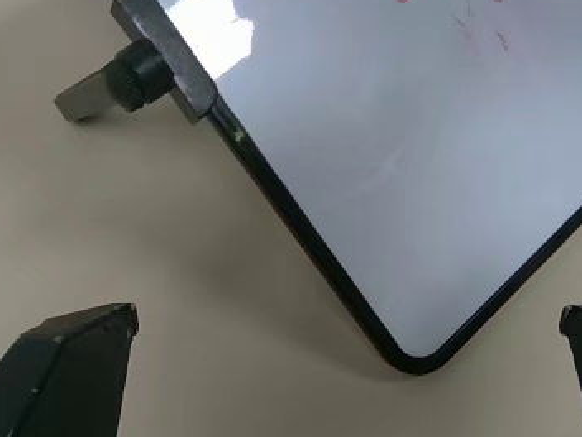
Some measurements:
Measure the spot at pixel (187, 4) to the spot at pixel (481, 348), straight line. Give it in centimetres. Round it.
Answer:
12 centimeters
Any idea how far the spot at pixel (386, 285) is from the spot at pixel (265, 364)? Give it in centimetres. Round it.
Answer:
4 centimeters
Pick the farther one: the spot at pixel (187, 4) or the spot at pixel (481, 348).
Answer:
the spot at pixel (481, 348)
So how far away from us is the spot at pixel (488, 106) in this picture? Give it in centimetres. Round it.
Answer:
19 centimeters
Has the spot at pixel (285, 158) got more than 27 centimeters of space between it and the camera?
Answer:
no
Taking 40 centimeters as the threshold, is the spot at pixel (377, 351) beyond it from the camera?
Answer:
no
